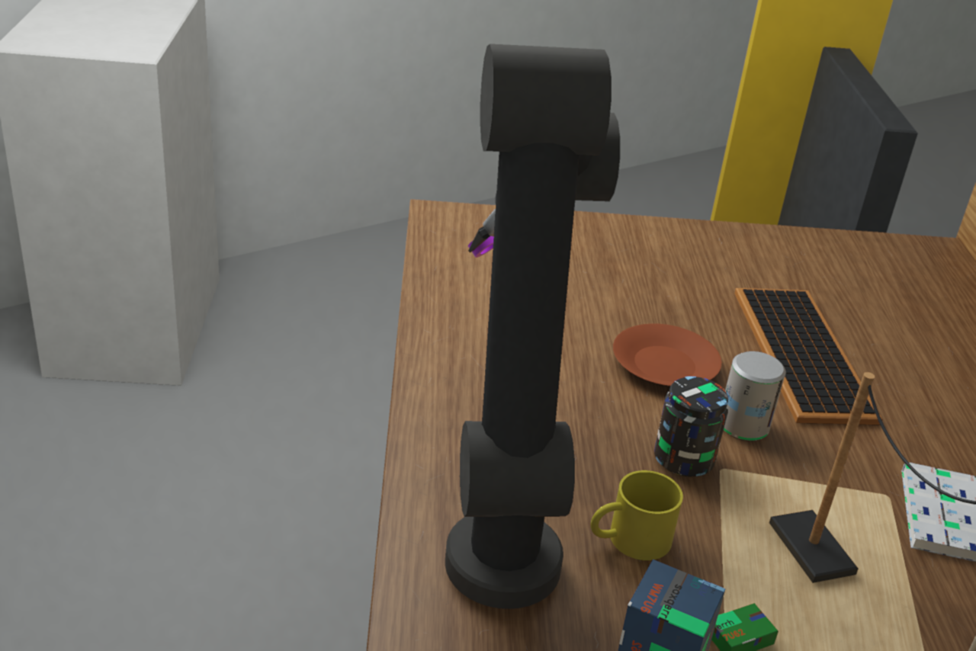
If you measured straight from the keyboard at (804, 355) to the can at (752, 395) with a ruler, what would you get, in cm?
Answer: 26
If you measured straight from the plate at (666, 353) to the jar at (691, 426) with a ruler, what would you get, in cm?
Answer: 31
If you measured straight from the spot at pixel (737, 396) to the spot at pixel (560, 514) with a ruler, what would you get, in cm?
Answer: 43
